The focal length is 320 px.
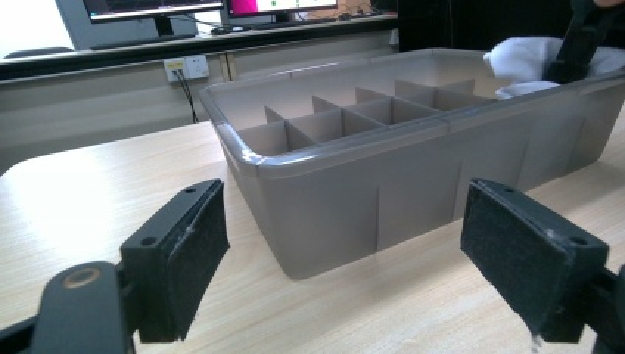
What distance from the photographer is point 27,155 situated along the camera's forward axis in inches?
46.45

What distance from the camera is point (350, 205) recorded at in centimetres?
16.9

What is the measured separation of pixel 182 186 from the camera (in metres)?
0.307

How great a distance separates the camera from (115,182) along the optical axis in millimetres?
331

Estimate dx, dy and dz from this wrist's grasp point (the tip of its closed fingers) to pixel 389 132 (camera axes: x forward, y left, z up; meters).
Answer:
(0.042, -0.028, 0.029)

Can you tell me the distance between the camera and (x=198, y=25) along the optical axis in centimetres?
161.1

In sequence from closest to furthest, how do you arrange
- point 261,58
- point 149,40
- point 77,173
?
point 77,173 → point 149,40 → point 261,58

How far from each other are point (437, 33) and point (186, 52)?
98.1 cm

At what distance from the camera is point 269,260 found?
0.200m

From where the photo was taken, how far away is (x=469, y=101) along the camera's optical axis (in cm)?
31.2

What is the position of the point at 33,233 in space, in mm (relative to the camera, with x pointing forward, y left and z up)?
(255, 225, -46)

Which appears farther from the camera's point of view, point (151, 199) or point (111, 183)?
point (111, 183)

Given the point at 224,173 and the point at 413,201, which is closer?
the point at 413,201

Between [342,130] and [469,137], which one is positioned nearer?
[469,137]

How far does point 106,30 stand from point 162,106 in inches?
21.99

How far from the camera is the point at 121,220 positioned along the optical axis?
261 millimetres

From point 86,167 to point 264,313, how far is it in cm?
33.2

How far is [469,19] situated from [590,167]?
2.511 ft

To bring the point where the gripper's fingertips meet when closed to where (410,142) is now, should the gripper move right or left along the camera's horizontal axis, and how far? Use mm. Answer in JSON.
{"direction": "right", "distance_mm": 38}

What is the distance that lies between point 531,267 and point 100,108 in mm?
1457

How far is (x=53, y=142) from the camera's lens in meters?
1.196

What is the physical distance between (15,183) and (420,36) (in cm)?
134.3

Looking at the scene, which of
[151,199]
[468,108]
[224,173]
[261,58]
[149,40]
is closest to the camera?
[468,108]

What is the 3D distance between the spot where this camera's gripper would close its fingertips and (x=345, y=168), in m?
0.044

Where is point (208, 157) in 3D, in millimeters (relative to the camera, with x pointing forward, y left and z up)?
(367, 120, 23)

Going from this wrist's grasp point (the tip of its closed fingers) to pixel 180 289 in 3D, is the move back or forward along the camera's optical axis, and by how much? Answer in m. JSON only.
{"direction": "back", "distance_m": 0.045}

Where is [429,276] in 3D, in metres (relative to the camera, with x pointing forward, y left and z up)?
(0.177, -0.065, -0.055)
